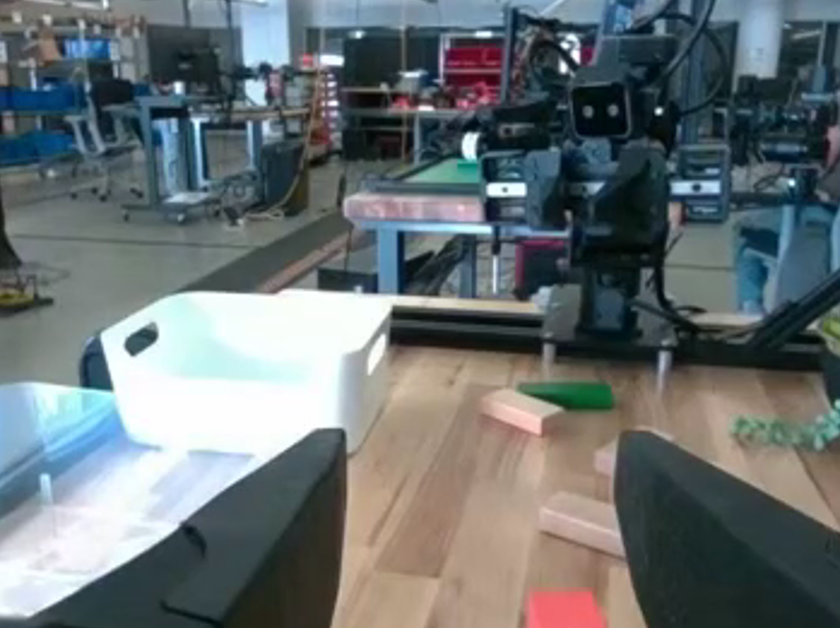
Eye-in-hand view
Operator: Someone directly behind the camera, looking where it looks, wants to face the white bin at (213,390). Should they turn right or left?
Robot: Left
Operator: Which way should I slide the crop box to centre the white bin at (213,390), left or right?
Robot: Left
